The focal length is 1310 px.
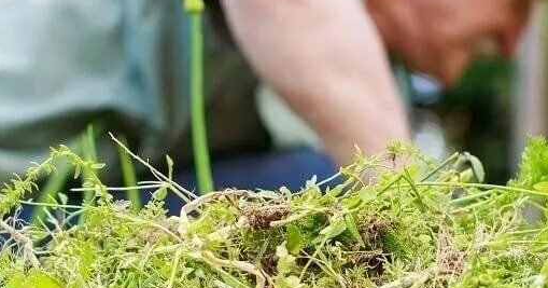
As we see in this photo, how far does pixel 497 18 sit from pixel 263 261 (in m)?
1.26

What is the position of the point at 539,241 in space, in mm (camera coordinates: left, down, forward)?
(-118, 43, 571)

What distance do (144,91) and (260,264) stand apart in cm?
102

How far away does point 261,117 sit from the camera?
1678mm

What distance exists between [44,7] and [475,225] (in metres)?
1.05

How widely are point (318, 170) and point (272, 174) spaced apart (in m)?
0.09

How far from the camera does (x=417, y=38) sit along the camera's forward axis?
1.78 m

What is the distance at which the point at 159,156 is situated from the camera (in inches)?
66.4

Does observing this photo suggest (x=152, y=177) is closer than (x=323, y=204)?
No

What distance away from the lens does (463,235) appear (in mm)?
594

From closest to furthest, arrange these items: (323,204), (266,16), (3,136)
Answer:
(323,204) → (266,16) → (3,136)

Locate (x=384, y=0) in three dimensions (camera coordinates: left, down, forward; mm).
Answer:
(-150, -193, 1767)

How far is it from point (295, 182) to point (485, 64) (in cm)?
755

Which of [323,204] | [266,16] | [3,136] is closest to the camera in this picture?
[323,204]

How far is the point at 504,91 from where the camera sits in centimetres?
898

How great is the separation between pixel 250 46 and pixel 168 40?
0.35 m

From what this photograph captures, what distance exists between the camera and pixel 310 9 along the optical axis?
1176 millimetres

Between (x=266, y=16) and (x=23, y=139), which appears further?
(x=23, y=139)

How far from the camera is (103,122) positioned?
1606 millimetres

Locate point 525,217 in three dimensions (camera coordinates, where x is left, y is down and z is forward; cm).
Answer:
(-13, 4, 64)

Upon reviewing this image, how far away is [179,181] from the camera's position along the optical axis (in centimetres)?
157

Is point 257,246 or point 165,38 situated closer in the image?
point 257,246

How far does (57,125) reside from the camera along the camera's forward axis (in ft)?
5.19
